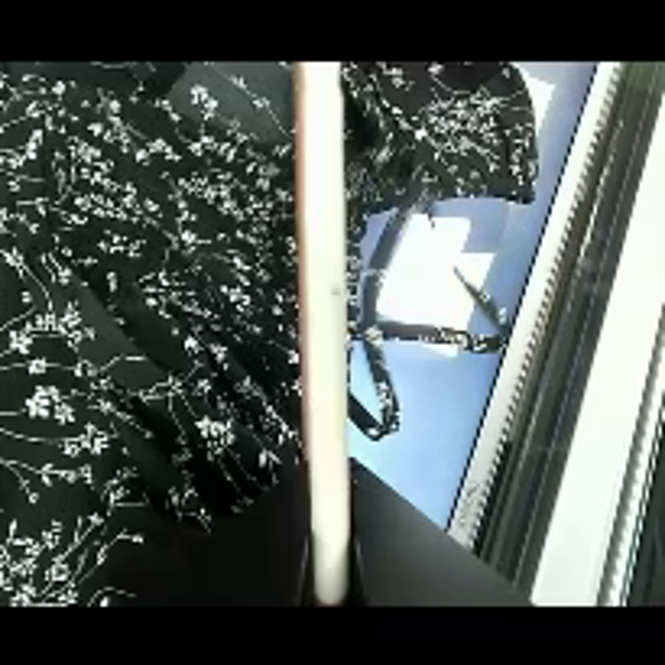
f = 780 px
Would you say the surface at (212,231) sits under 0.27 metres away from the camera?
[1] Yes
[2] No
[2] No
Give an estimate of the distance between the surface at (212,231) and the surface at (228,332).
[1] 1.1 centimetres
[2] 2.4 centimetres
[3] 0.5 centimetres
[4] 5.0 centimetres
[4] 5.0 centimetres
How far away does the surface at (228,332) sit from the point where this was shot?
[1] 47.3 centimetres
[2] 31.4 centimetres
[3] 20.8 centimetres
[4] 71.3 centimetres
[2] 31.4 centimetres
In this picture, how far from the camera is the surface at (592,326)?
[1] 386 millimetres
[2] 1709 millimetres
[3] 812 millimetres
[1] 386 millimetres
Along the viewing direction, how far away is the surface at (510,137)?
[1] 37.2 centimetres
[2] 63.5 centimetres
[1] 37.2 centimetres
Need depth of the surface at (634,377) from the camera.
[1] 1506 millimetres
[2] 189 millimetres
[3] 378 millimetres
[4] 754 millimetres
[3] 378 millimetres
